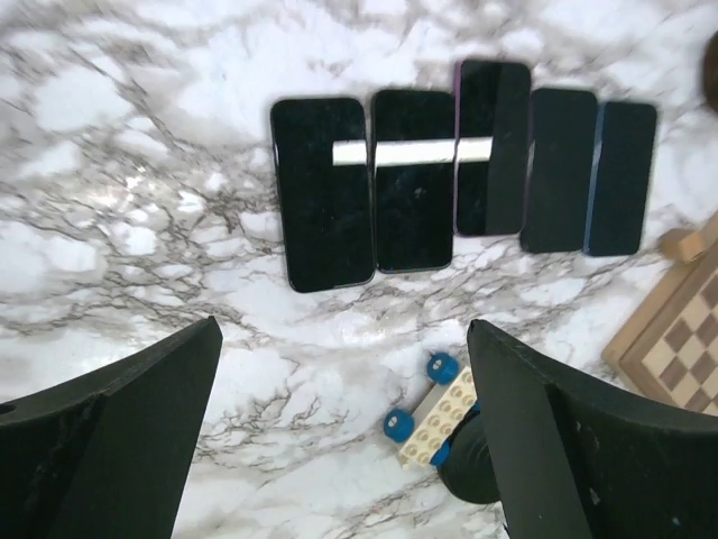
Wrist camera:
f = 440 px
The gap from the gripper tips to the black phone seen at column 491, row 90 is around 29.5 cm.
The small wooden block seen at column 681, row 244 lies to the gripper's right.
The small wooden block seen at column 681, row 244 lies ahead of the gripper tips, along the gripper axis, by 22.1 cm.
